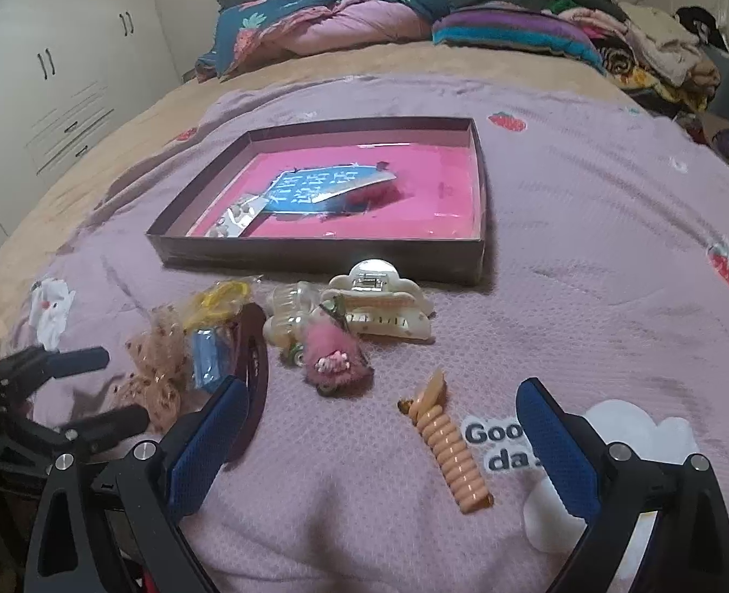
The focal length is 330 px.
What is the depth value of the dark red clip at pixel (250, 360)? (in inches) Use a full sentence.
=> The estimated depth of the dark red clip at pixel (250, 360) from the camera is 7.6 in.
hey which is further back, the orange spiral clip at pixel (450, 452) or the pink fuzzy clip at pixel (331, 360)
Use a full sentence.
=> In terms of distance to the camera, between the orange spiral clip at pixel (450, 452) and the pink fuzzy clip at pixel (331, 360) the larger belongs to the pink fuzzy clip.
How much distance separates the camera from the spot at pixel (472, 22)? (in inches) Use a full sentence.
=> The distance between the lens and the spot at pixel (472, 22) is 31.5 in.
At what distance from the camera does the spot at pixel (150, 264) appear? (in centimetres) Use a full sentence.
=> Looking through the camera, the spot at pixel (150, 264) is about 29.6 cm away.
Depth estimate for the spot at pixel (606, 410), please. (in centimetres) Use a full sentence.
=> Seen from the camera, the spot at pixel (606, 410) lies at a depth of 14.5 cm.
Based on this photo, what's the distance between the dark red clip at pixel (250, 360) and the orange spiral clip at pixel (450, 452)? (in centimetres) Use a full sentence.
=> The orange spiral clip at pixel (450, 452) lies at a distance from the dark red clip at pixel (250, 360) of about 12.7 cm.
